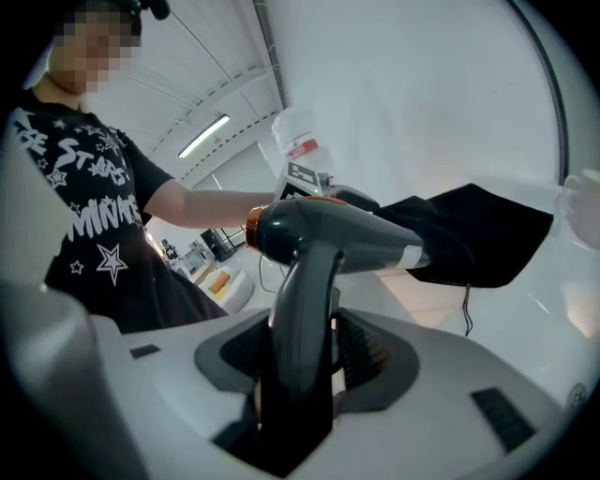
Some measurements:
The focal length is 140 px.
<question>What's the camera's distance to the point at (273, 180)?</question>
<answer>376.0 cm</answer>
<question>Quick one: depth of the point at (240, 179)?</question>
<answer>369.6 cm</answer>
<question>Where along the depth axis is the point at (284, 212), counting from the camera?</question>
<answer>11.1 cm</answer>
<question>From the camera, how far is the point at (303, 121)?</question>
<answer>62.3 cm</answer>
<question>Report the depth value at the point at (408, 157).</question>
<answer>47.4 cm</answer>
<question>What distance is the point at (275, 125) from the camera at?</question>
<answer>65.2 cm</answer>
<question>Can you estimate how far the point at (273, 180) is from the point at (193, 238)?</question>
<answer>327.1 cm</answer>
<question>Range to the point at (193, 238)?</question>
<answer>404.6 cm</answer>
